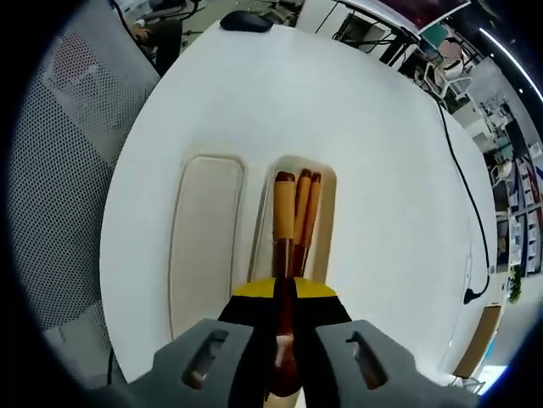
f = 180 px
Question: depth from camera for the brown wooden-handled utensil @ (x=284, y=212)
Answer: 5.1 in

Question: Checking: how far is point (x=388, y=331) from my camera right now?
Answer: 5.3 in

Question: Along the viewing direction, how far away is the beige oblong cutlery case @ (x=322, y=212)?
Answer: 5.5 in

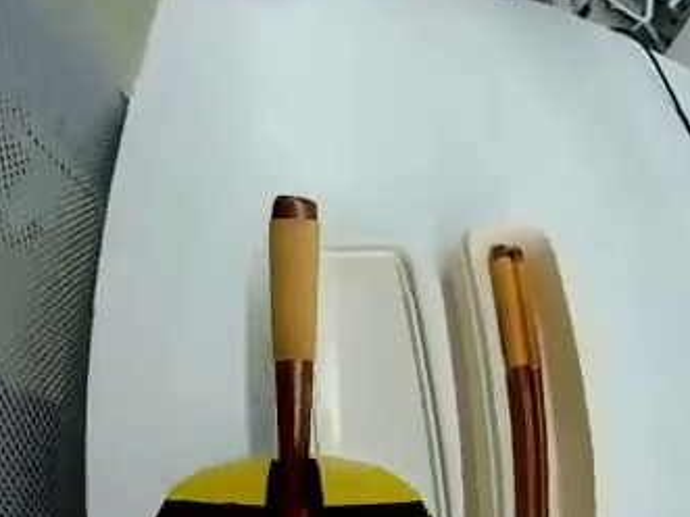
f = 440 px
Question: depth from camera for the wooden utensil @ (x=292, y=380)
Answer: 4.7 in

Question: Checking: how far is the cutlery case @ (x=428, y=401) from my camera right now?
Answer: 7.0 in

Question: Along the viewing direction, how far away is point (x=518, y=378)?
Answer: 7.2 in

